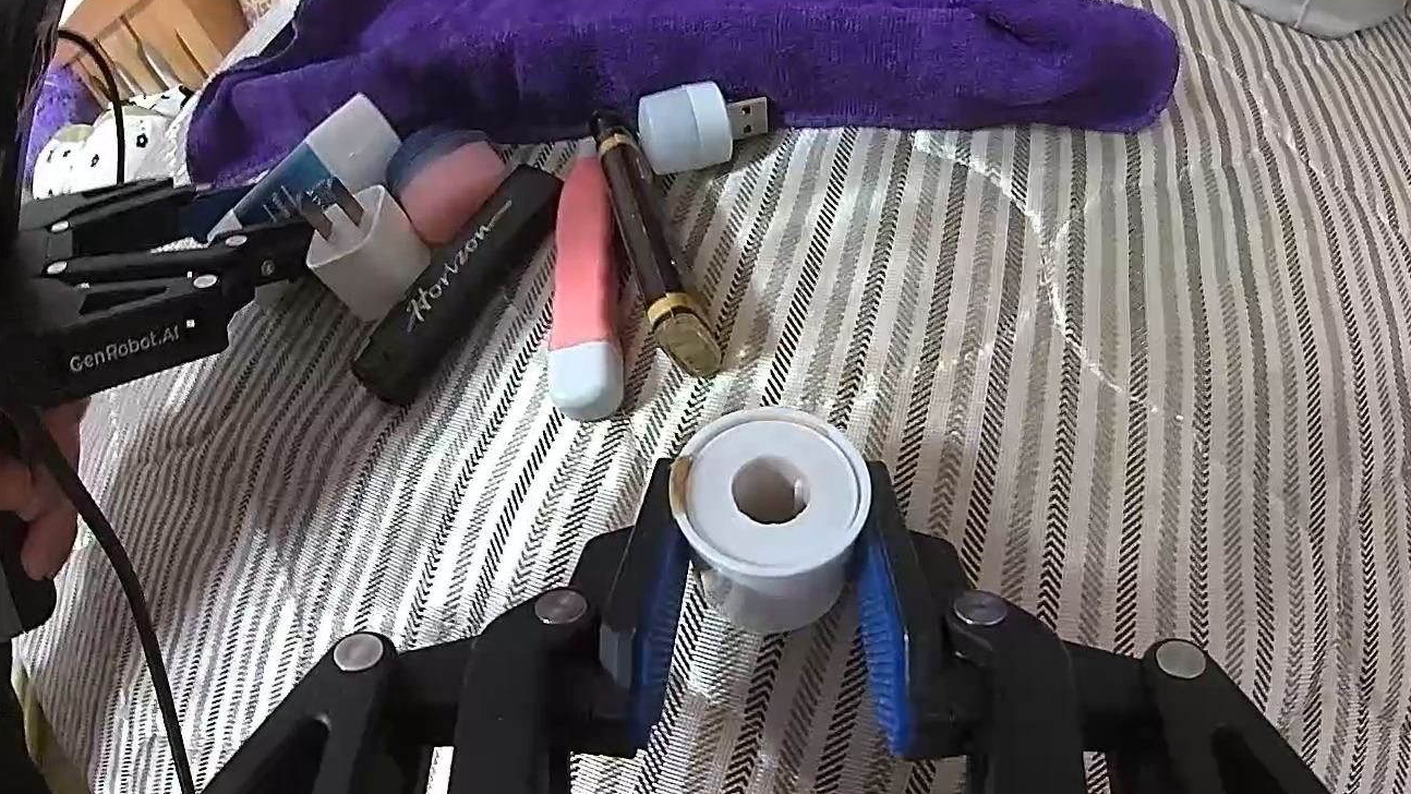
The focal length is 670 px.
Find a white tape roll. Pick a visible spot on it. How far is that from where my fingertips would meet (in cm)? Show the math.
Where the fingertips would meet: pixel (776, 493), depth ≈ 12.9 cm
White tape roll: pixel (769, 528), depth ≈ 9.3 cm
Ahead = object depth − fingertip depth = 9.3 − 12.9 = -3.6 cm
Right of the fingertips ≈ -0.1 cm
Down from the fingertips ≈ -0.5 cm
Total distance = √(ahead² + right² + down²) = √((-3.6)² + (-0.1)² + (-0.5)²) = 3.6 cm
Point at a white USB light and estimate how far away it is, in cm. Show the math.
Location: (692, 129)
Opposite edges: (697, 83), (711, 169)
Span in the image = √((711 − 697)² + (169 − 83)²) = 87 px
True span ≈ 2.4 cm
Distance from the camera = focal length × true span ÷ span in the image = 670 × 2.4 ÷ 87 = 18.5 cm
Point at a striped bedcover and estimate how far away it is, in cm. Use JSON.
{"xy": [1247, 385], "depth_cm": 12.4}
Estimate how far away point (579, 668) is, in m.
0.069
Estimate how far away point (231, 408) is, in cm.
16.9
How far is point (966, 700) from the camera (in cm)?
6.4
